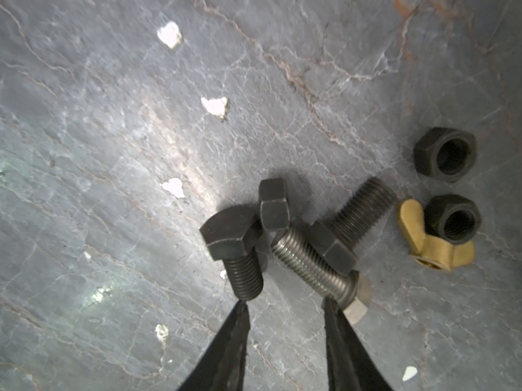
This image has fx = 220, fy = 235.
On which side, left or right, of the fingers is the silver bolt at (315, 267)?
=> right
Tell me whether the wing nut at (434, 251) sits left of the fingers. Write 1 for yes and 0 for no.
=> 0
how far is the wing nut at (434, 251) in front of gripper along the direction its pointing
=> 1.8 cm
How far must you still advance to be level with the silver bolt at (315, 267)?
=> 1.4 cm
